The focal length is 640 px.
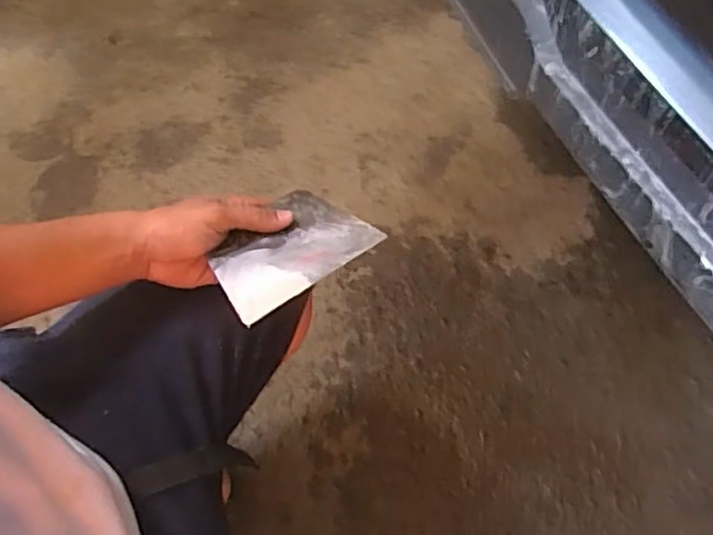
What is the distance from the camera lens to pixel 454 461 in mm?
893

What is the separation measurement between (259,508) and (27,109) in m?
0.839

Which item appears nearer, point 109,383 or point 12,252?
point 12,252

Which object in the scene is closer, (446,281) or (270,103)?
(446,281)

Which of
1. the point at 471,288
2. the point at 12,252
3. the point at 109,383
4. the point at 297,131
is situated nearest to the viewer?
the point at 12,252

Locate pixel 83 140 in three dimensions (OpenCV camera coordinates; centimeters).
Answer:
(-49.1, -22.9, 114.0)

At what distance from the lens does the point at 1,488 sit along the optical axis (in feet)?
1.207

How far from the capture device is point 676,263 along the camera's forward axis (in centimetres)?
49.3

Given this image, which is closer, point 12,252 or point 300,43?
point 12,252

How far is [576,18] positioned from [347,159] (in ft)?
2.208

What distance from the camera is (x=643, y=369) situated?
96.8 centimetres

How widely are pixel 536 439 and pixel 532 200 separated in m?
0.403

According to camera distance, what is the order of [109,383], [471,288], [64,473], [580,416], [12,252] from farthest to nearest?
[471,288], [580,416], [109,383], [12,252], [64,473]

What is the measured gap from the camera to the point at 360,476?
0.884 meters

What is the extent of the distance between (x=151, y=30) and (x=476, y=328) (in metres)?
0.869

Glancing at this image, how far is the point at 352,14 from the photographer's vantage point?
128.5 cm

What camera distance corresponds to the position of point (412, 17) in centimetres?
128.5

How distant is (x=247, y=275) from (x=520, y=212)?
2.201 feet

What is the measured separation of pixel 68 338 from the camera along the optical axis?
585 mm

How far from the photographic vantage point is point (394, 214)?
1.073 m

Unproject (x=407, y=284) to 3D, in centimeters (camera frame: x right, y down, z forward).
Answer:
(8.0, 2.6, 102.5)

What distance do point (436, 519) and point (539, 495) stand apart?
0.143 metres

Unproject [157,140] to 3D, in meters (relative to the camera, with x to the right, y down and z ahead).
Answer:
(-0.356, -0.227, 1.138)
